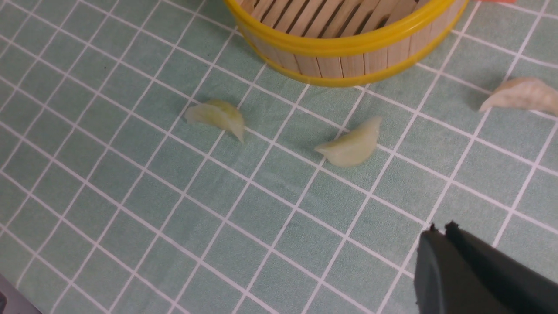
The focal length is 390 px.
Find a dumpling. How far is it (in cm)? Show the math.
Position in the image: (349, 149)
Opposite edges: (348, 133), (363, 162)
Size in pixels = √((363 − 348)² + (162 − 133)²) = 33 px
Physical size ≈ 2.6 cm
Depth = focal length × physical size ÷ size in pixels = 390 × 2.6 ÷ 33 = 30.7 cm
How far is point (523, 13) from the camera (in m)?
0.33
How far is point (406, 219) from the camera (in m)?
0.31
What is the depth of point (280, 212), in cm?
33.5
